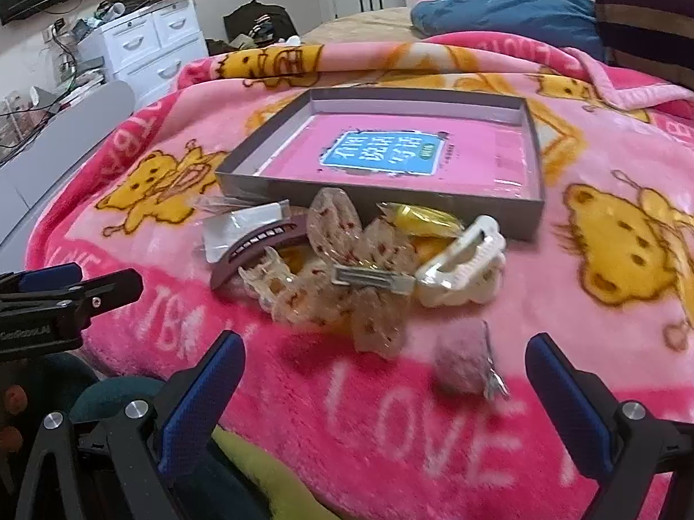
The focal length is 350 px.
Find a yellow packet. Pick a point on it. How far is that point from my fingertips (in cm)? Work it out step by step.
Where the fingertips would meet: pixel (388, 336), depth ≈ 12.9 cm
Yellow packet: pixel (411, 218), depth ≈ 21.9 cm
Ahead = object depth - fingertip depth = 21.9 - 12.9 = 9.0 cm
Right of the fingertips ≈ 1.5 cm
Down from the fingertips ≈ -5.1 cm
Straight-line distance = √(ahead² + right² + down²) = √(9.0² + 1.5² + (-5.1)²) = 10.5 cm
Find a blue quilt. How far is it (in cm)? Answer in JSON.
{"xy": [546, 1], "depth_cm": 51.9}
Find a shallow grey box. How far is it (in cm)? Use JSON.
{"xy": [517, 216], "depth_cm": 25.0}
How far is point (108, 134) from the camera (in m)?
0.94
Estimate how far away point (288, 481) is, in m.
0.15
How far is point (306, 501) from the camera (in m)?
0.15
